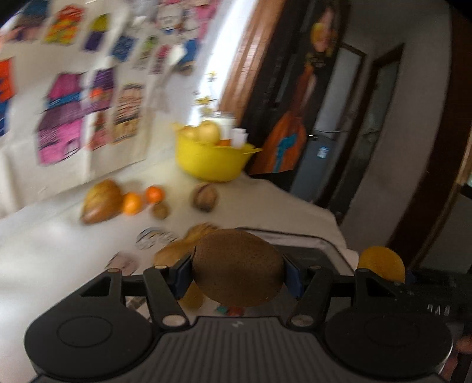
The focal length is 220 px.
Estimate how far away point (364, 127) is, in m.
2.000
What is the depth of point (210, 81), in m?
0.527
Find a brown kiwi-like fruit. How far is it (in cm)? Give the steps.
Position in the image: (236, 269)
Opposite edges: (192, 265), (283, 270)
Apparent size = √((283 - 192)² + (270 - 265)²) = 91 px
Real size ≈ 5.3 cm
Distance from the camera = focal length · real size / apparent size = 220 · 5.3 / 91 = 12.8 cm
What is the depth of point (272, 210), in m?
0.476
